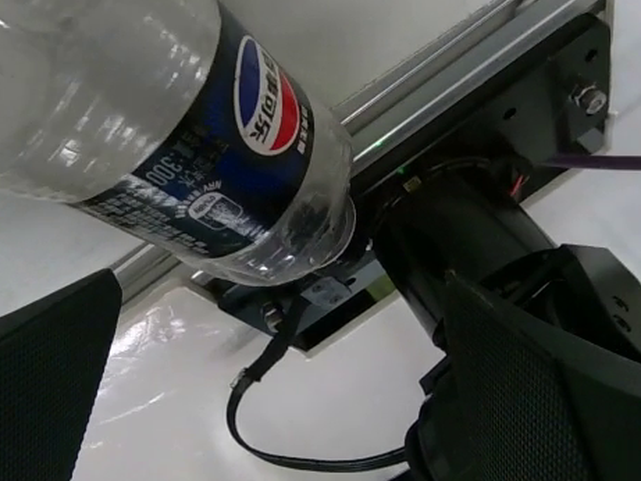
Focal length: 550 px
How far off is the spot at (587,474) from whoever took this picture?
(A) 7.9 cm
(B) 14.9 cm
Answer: A
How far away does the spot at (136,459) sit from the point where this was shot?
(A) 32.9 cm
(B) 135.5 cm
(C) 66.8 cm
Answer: A
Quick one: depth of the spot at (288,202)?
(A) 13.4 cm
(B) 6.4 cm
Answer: A
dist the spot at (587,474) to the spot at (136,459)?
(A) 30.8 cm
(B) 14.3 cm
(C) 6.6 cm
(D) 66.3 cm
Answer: A
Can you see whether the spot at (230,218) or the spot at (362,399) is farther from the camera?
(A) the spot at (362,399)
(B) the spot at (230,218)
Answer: A
